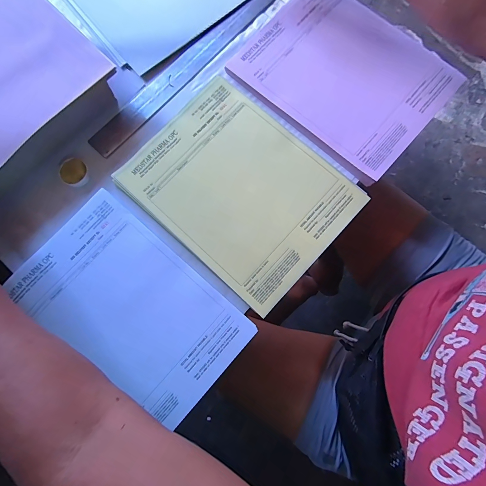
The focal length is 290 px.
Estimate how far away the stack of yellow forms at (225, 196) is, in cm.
40.0
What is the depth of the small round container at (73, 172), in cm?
41.3
